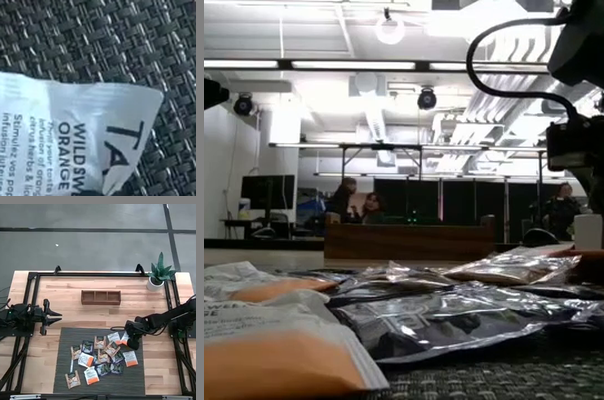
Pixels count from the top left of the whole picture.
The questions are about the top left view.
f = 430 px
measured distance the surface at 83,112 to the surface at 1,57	0.025 meters
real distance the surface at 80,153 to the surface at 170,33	0.036 meters
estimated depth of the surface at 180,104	0.104 meters
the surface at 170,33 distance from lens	0.105 meters
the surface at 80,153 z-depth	0.106 meters
